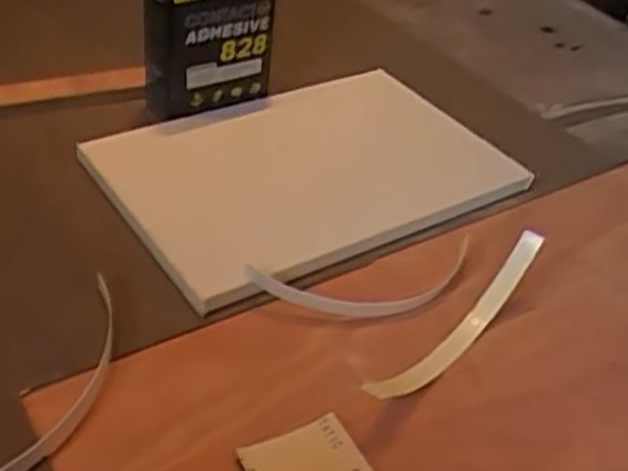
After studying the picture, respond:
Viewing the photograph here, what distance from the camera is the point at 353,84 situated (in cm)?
110.5

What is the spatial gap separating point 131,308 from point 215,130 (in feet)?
1.057

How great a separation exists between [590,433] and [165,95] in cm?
65.1

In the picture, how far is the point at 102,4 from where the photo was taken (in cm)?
101.5

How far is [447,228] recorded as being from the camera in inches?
37.77

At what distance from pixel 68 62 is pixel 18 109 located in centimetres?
9.8

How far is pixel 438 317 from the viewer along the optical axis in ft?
2.744

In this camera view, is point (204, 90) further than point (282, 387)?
Yes

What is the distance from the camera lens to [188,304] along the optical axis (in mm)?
802

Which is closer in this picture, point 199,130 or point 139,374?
point 139,374

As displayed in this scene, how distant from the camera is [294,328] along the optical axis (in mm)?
808

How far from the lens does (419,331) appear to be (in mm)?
815

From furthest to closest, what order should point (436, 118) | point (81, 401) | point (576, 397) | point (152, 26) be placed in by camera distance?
point (436, 118) → point (152, 26) → point (576, 397) → point (81, 401)

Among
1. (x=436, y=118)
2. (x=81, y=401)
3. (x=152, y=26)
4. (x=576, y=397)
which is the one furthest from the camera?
(x=436, y=118)

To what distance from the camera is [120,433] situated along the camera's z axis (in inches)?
27.81

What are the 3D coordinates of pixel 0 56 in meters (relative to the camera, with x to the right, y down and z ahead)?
(-0.472, -0.269, 1.163)

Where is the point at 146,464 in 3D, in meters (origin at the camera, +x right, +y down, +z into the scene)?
(-0.147, 0.202, 0.684)

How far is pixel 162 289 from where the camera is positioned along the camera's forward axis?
2.713 ft

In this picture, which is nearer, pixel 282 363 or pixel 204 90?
pixel 282 363

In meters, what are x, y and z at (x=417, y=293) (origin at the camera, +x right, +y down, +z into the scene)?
(0.115, 0.064, 0.877)

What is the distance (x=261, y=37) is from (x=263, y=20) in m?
0.021

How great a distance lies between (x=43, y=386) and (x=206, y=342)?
0.523 feet

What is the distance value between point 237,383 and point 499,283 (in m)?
0.295
